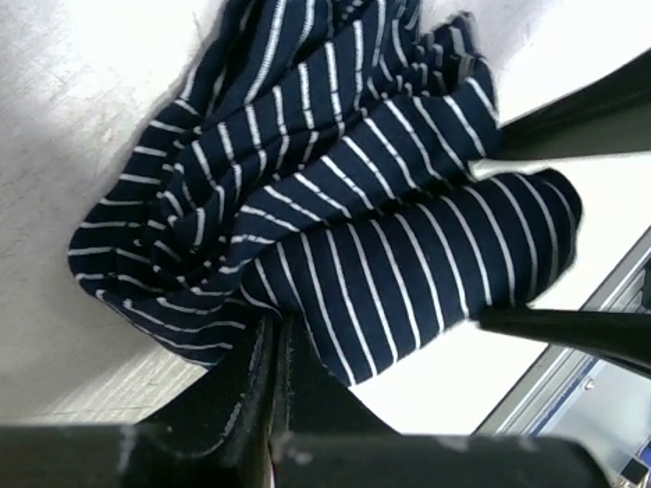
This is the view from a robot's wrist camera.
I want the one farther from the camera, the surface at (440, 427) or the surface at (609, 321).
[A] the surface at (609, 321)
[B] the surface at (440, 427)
[B] the surface at (440, 427)

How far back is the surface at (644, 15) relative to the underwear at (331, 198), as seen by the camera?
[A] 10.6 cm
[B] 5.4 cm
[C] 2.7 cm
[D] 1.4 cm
[A] 10.6 cm

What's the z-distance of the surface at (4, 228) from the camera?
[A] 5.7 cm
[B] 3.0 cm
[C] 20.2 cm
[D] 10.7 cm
[D] 10.7 cm

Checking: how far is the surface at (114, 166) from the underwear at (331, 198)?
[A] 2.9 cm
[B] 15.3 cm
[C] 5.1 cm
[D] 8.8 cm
[C] 5.1 cm

